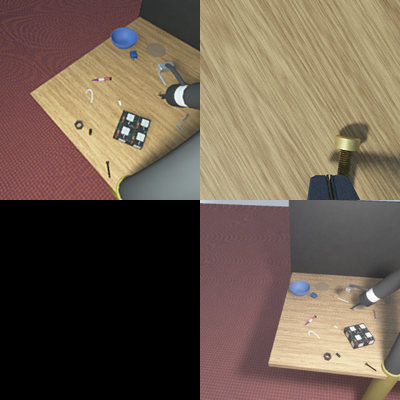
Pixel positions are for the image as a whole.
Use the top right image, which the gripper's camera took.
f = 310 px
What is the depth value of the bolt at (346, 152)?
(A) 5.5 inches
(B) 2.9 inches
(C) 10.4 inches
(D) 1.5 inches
A
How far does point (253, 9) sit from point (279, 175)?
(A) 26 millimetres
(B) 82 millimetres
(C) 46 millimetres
B
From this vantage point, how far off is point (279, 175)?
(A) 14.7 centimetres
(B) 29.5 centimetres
A
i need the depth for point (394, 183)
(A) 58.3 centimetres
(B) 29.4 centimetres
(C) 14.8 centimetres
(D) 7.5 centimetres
C
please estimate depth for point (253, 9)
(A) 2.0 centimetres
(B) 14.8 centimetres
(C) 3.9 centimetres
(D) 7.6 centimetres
B
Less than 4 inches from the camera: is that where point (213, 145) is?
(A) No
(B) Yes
A
